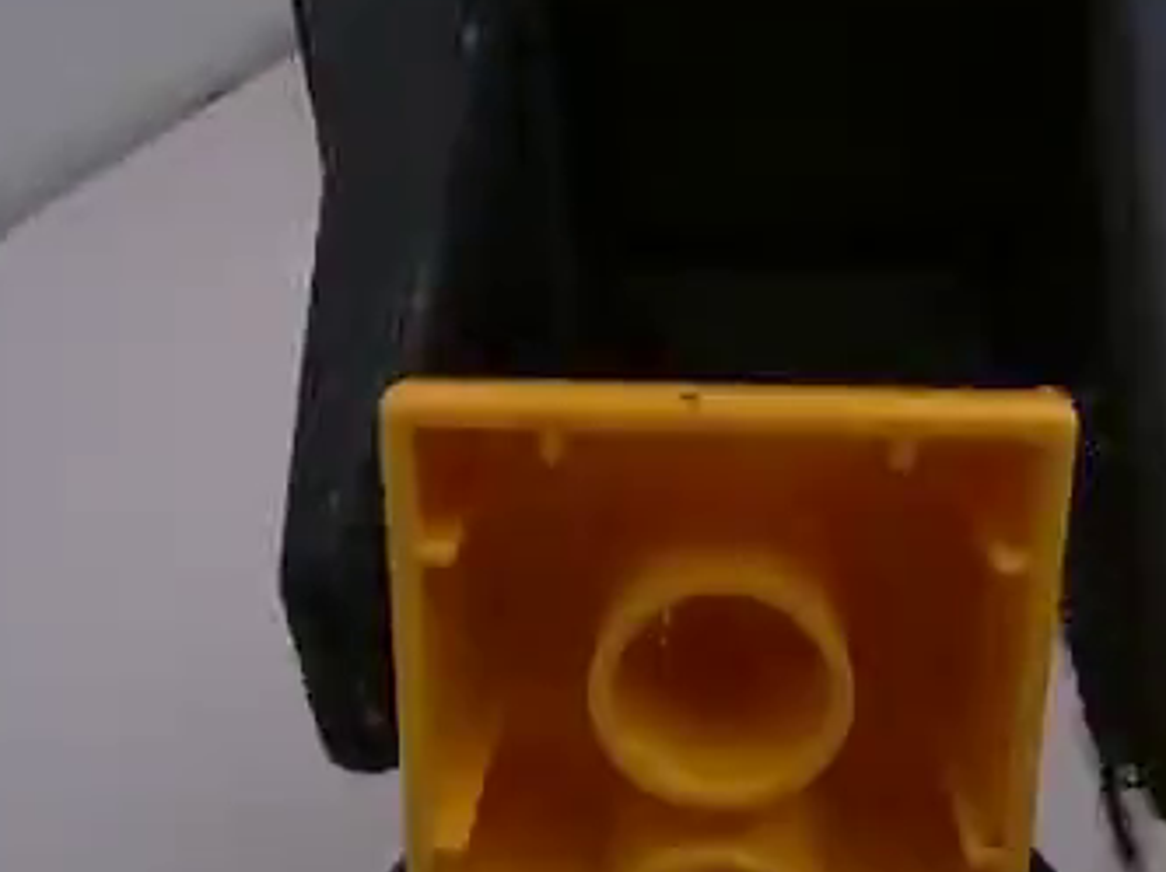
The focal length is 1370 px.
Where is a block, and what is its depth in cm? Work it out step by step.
Pixel: (723, 506)
Edges: (404, 810), (1031, 810)
Span in pixels = 1031 - 404 = 627 px
Actual span ≈ 3.2 cm
Distance from the camera = focal length · actual span / span in pixels = 1370 · 3.2 / 627 = 7.0 cm
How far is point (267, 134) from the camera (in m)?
0.718
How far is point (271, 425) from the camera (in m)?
0.517
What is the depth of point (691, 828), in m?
0.070
